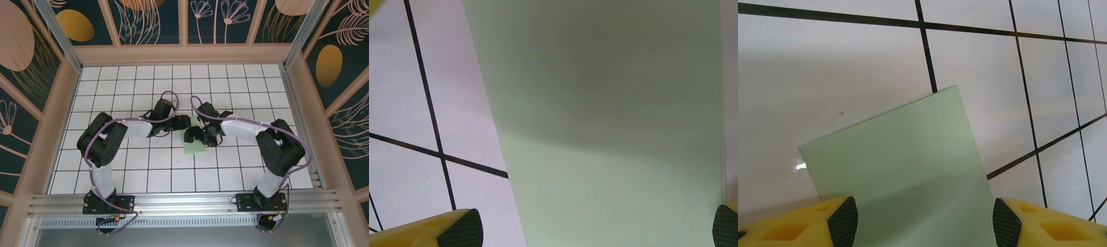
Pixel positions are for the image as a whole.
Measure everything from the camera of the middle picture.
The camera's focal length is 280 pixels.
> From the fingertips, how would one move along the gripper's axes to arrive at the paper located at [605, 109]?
The displacement from the fingertips to the paper located at [605, 109] in the end-effector frame is 0 centimeters to the right, 3 centimeters up and 3 centimeters forward.
